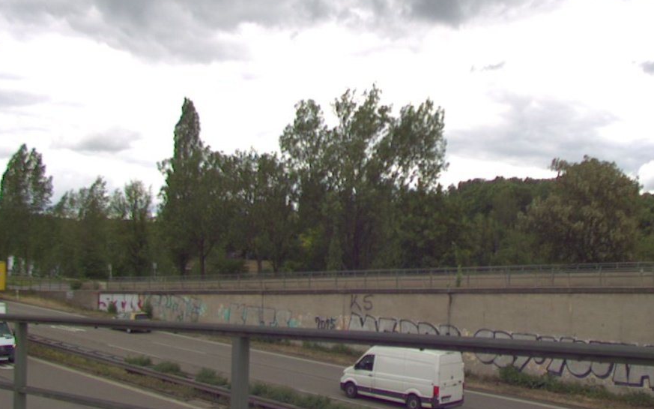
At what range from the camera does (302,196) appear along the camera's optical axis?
220 feet

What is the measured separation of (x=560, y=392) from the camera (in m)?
34.7

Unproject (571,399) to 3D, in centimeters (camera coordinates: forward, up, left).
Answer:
(3366, -877, -1133)

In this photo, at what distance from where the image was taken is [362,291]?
148ft

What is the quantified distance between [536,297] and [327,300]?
1491 centimetres

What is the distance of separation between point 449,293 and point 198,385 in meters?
15.1

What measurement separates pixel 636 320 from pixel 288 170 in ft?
127

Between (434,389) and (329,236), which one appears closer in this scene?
(434,389)

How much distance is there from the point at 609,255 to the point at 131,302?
40.1 metres

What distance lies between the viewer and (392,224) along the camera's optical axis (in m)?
64.5

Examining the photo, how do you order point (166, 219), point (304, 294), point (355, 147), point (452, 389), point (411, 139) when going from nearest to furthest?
point (452, 389)
point (304, 294)
point (355, 147)
point (411, 139)
point (166, 219)

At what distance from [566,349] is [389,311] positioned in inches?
443

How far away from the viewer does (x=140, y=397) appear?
106 feet

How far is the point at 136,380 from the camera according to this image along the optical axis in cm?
3478

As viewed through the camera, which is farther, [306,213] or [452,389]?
[306,213]

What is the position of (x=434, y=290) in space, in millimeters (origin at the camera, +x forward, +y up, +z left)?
(40904, -4619, -5994)

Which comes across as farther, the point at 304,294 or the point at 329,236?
the point at 329,236

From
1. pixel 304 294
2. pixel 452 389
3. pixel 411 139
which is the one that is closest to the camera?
pixel 452 389

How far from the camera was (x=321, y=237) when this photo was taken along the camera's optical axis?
7398cm

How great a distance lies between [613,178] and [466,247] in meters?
13.3

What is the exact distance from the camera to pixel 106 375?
36.3 m

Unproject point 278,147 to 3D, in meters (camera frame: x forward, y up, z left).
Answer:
(68.71, 4.98, 4.36)

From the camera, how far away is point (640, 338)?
3286 centimetres
